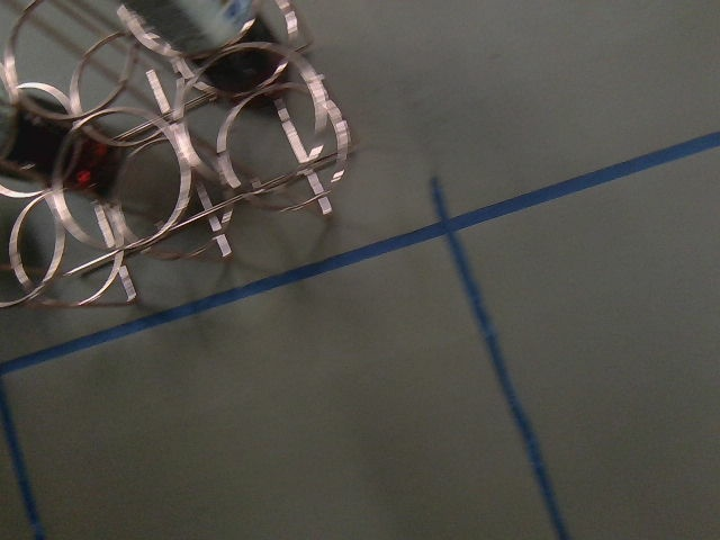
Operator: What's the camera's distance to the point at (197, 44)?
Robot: around 11.6 inches
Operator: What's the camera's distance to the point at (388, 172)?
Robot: around 15.6 inches
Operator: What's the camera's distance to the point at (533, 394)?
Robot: around 14.7 inches
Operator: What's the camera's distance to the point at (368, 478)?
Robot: around 15.2 inches
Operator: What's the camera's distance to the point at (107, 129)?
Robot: around 17.2 inches
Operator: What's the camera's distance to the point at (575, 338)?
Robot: around 14.5 inches
